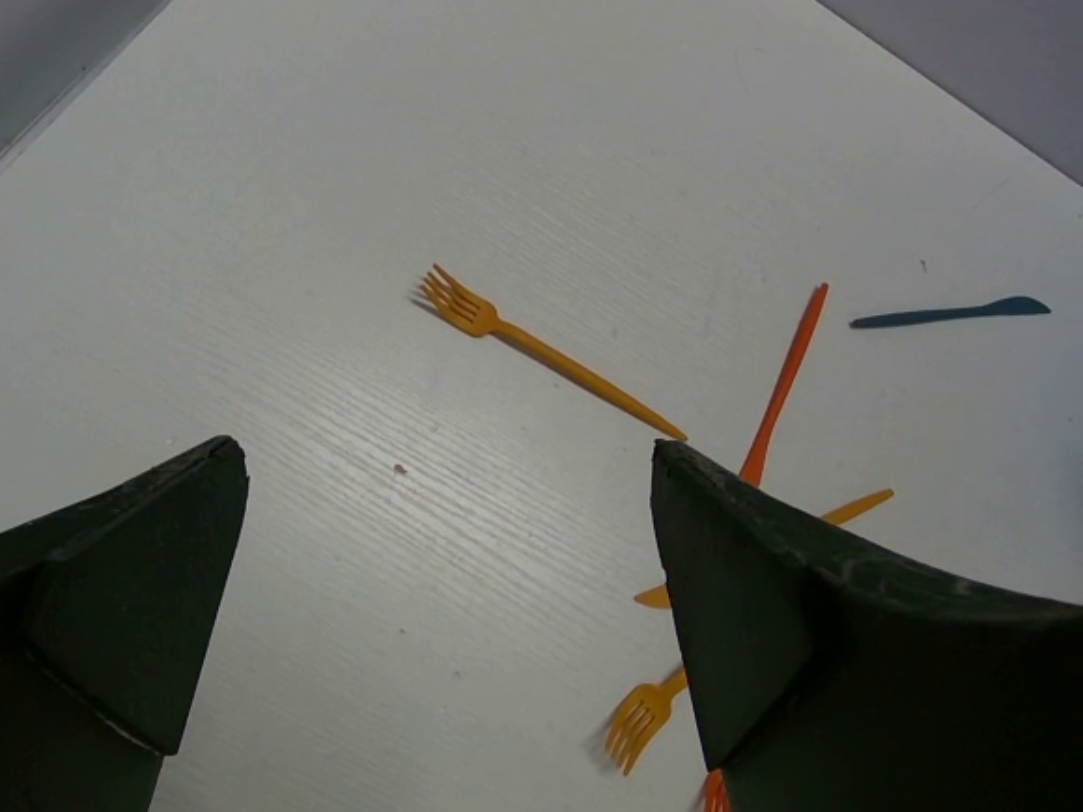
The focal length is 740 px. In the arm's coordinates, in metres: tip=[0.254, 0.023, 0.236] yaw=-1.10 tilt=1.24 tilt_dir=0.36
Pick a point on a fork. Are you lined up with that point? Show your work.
Fork: at (645, 710)
Where the gripper would land if lowered straight down: (322, 554)
Error right in the picture ≈ 0.169 m
Error up in the picture ≈ -0.074 m
Picture right, in the arm's axes = (cos(yaw), sin(yaw)) = (cos(-1.10), sin(-1.10)) = (0.454, -0.891)
Picture up, in the arm's axes = (-sin(yaw), cos(yaw)) = (0.891, 0.454)
Move = error right × picture right + error up × picture up = 0.169 × (0.454, -0.891) + (-0.074) × (0.891, 0.454) = (0.011, -0.184) m
Target = tip + move = (0.254, 0.023) + (0.011, -0.184) = (0.265, -0.161) m
Distance to move = √(0.011² + (-0.184)²) = 0.184 m
Lined up (within 0.02 m)? 0.184 ≥ 0.02, so no
